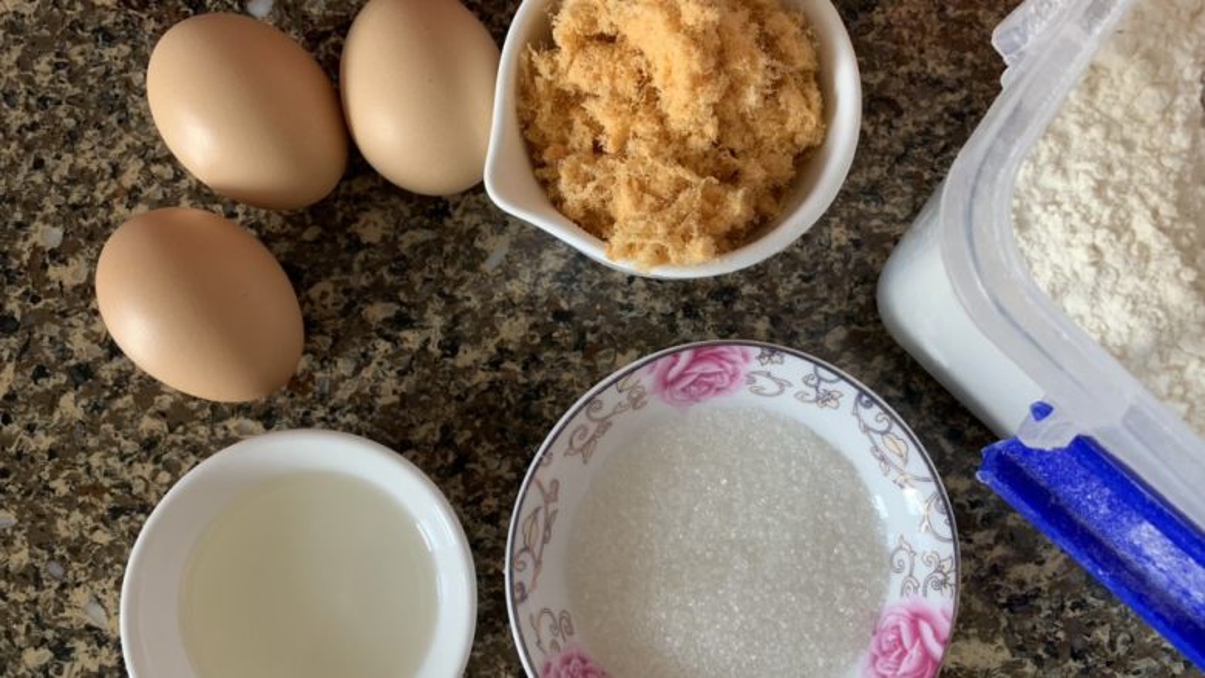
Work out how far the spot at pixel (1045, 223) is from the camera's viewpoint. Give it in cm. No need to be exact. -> ~37 centimeters.
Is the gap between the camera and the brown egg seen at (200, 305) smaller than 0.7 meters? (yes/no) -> Yes.
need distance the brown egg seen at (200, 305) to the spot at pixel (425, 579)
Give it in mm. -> ~92 millimeters.
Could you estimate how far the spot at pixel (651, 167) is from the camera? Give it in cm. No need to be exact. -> ~40 centimeters.
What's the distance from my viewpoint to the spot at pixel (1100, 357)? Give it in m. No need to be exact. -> ~0.36 meters.
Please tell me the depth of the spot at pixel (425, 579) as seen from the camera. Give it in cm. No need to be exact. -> ~43 centimeters.
